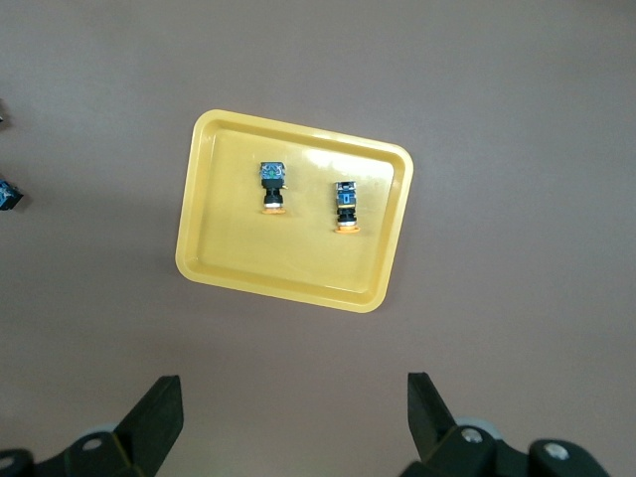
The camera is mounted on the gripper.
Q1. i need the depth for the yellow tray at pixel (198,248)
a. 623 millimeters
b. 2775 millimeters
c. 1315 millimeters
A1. a

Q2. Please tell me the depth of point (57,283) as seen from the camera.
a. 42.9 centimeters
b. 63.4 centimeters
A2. b

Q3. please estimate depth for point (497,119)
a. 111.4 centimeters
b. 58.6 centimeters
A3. b

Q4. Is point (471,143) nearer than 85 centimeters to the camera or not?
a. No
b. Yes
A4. b

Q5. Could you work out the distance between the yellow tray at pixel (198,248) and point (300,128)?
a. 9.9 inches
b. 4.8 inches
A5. a

